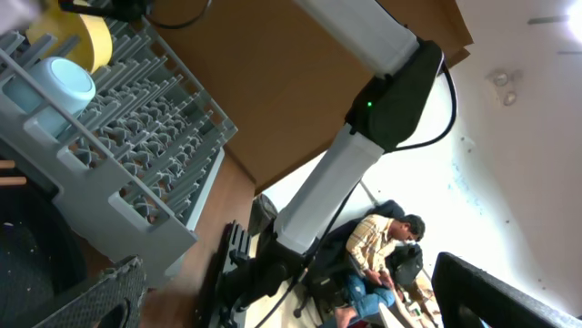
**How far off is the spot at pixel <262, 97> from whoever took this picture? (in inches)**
In camera coordinates, the spot at pixel <262, 97> has a depth of 34.1 inches.

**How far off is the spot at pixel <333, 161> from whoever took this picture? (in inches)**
In camera coordinates, the spot at pixel <333, 161> has a depth of 15.6 inches.

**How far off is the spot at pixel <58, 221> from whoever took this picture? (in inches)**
In camera coordinates, the spot at pixel <58, 221> has a depth of 12.4 inches.

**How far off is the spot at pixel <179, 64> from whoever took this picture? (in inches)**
In camera coordinates, the spot at pixel <179, 64> has a depth of 28.6 inches.

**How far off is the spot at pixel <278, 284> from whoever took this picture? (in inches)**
In camera coordinates, the spot at pixel <278, 284> has a depth of 17.5 inches.

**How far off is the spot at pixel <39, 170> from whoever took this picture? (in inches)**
In camera coordinates, the spot at pixel <39, 170> has a depth of 12.4 inches.

